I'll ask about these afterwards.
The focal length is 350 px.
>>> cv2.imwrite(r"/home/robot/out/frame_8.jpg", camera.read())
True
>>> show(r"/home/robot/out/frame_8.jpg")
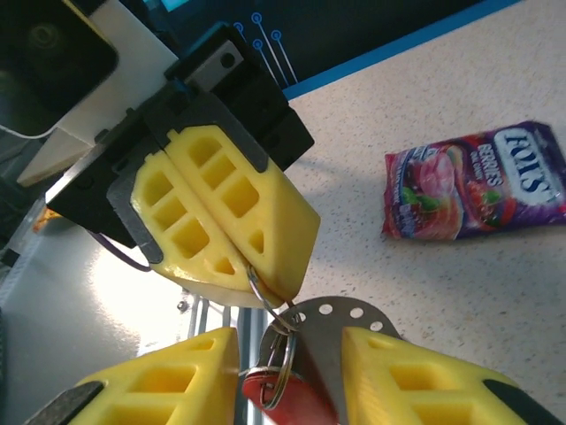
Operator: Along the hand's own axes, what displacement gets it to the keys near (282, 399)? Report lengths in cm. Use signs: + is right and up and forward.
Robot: -0.2, -2.0, -0.2
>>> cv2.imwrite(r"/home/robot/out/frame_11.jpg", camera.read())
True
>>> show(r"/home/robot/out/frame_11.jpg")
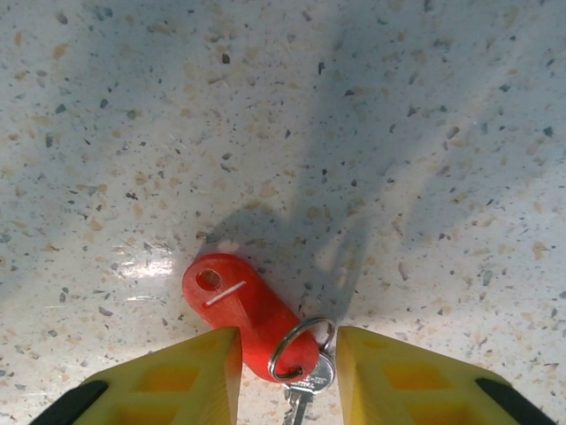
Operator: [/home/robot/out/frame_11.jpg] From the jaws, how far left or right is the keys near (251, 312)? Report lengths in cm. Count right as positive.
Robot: -1.1
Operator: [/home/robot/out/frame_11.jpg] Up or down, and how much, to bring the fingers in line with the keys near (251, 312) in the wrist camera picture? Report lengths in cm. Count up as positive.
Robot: 0.7
